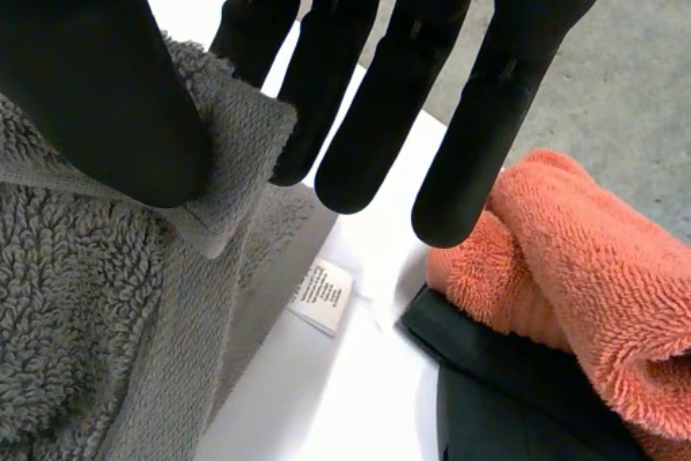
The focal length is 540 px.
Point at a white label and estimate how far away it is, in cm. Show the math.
Pixel: (318, 298)
Opposite edges: (301, 282), (346, 308)
Size in the image = √((346 − 301)² + (308 − 282)²) = 52 px
Physical size ≈ 2.5 cm
Distance from the camera = focal length × physical size / size in the image = 540 × 2.5 / 52 = 26.0 cm
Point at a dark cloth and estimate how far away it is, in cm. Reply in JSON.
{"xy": [525, 449], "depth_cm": 21.3}
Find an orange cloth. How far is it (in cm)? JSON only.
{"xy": [579, 275], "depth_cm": 17.9}
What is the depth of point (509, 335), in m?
0.24
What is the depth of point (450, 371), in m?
0.25
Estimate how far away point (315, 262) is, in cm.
26.7
